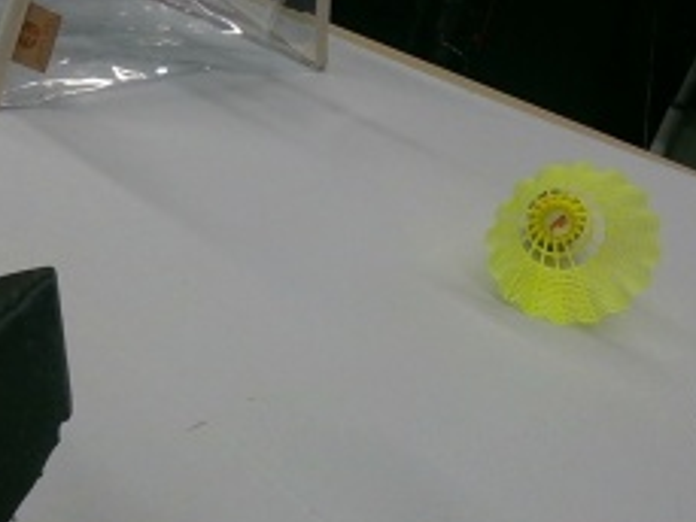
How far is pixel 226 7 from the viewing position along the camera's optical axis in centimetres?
52.3

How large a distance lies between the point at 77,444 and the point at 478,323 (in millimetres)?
153

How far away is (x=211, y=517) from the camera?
169 millimetres

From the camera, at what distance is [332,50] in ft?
1.75

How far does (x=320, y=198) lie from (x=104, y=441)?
0.17 m

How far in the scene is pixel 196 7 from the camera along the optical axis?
534 mm

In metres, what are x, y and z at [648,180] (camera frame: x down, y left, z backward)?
(-0.051, -0.190, -0.422)

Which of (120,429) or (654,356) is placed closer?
(120,429)

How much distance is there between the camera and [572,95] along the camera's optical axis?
1.87 m

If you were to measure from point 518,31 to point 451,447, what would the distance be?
75.99 inches

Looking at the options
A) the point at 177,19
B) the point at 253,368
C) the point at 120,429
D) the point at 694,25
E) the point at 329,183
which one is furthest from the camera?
the point at 694,25

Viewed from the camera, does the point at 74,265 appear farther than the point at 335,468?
Yes

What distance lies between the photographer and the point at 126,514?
0.17 meters

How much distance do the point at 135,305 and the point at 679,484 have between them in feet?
0.62

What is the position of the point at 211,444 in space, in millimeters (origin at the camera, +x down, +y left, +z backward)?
(52, 39, -188)

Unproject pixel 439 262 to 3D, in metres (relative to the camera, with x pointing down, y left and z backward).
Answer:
(0.001, -0.040, -0.294)

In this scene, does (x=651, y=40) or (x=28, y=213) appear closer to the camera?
(x=28, y=213)

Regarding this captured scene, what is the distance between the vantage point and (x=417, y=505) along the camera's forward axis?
0.18 m

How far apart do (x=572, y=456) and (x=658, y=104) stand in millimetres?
1767

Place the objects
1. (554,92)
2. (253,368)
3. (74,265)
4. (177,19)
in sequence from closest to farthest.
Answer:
(253,368) → (74,265) → (177,19) → (554,92)

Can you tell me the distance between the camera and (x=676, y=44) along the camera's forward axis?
5.478ft

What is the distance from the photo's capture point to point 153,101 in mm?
383
